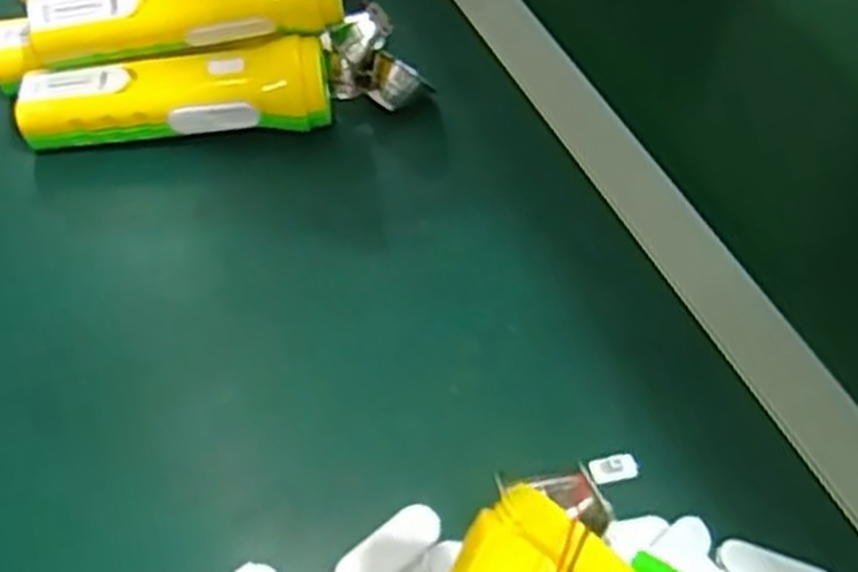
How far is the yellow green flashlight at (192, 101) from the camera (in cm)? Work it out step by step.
Edge pixels: (13, 105), (328, 81)
Actual span ≈ 17.3 cm
Span in pixels = sqrt((328 - 13)^2 + (105 - 81)^2) = 316 px
Focal length ≈ 940 px
Depth = focal length * actual span / span in pixels = 940 * 17.3 / 316 = 51.5 cm
